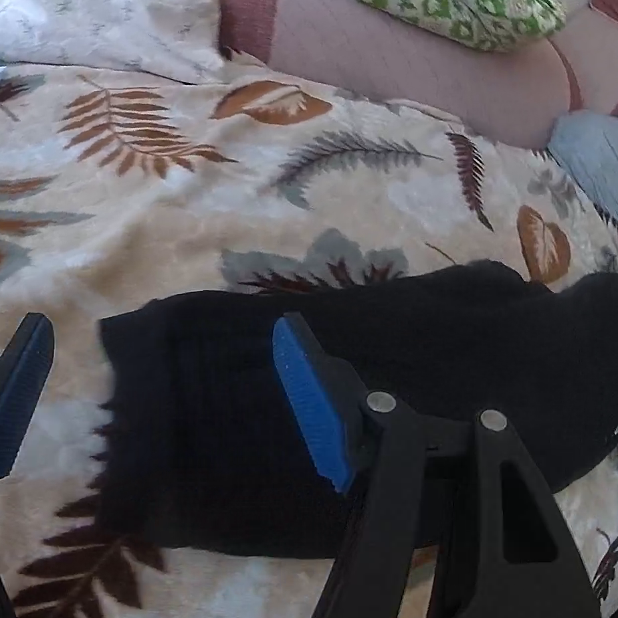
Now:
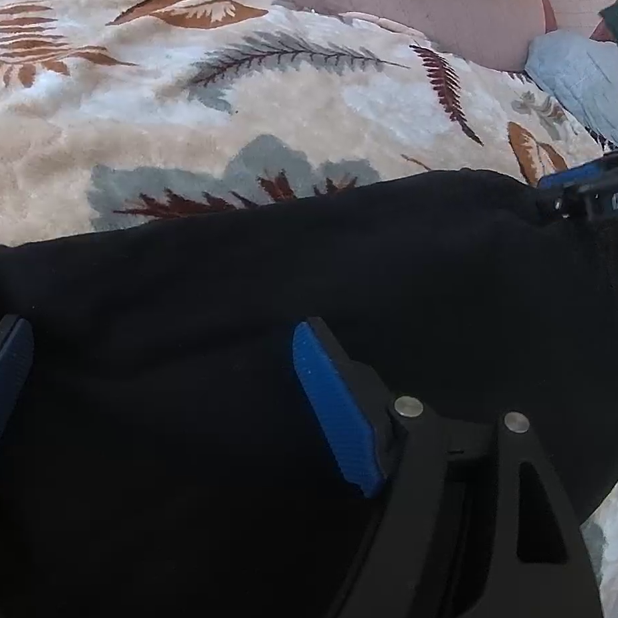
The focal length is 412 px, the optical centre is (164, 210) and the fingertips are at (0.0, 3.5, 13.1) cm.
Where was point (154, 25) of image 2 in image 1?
[247, 122]
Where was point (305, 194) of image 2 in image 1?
[357, 276]
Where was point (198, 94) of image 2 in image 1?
[284, 192]
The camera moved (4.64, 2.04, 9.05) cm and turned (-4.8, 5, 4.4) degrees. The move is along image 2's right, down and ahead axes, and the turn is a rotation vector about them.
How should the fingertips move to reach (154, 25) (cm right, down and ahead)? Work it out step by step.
In image 1: (247, 122)
Lens distortion: too large to triangulate
Depth by eye: about 29.7 cm
Right of the camera: about -0.8 cm
Down from the camera: about -14.4 cm
Offset = (right, down, depth) - fingertips = (-0.8, -14.4, 29.7) - (0.0, 3.5, 13.1) = (-0.8, -17.9, 16.6) cm
Would the fingertips close on that exact spot? no
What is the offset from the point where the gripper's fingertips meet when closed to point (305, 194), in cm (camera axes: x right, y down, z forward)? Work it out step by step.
In image 1: (357, 276)
Lens distortion: too large to triangulate
Depth by eye: about 18.9 cm
Right of the camera: about 6.8 cm
Down from the camera: about -0.8 cm
Offset = (right, down, depth) - fingertips = (6.8, -0.8, 18.9) - (0.0, 3.5, 13.1) = (6.8, -4.3, 5.8) cm
Would the fingertips close on that exact spot? no
